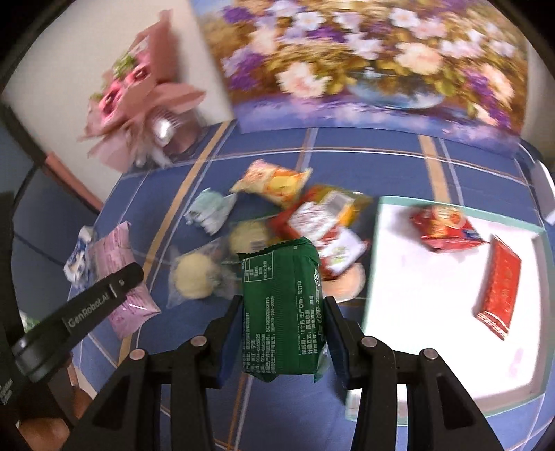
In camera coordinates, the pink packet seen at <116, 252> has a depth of 15cm.
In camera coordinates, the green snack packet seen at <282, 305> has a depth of 10cm.
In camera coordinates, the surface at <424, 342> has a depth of 16cm.
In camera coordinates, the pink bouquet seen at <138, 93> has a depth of 21cm.
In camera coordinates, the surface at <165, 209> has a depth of 37cm.
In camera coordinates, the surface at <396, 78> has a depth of 22cm.
